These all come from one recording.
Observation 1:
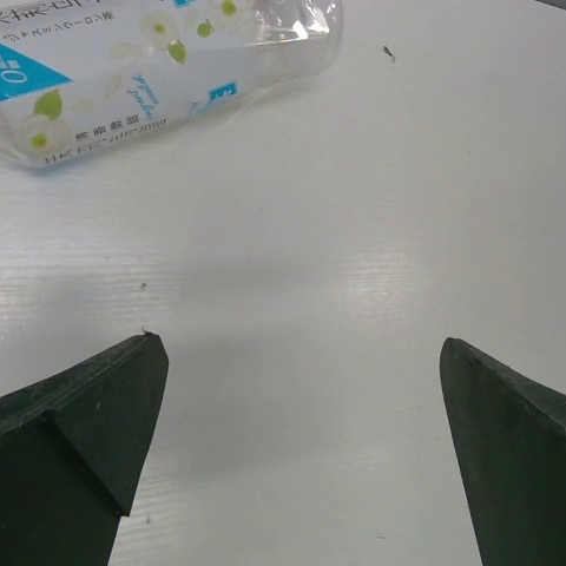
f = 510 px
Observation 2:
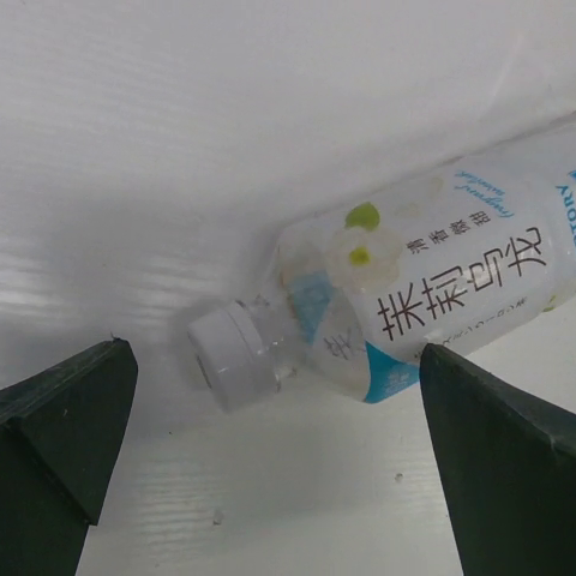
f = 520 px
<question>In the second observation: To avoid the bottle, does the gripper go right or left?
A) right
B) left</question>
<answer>B)</answer>
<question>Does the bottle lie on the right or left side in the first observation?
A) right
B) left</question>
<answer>B)</answer>
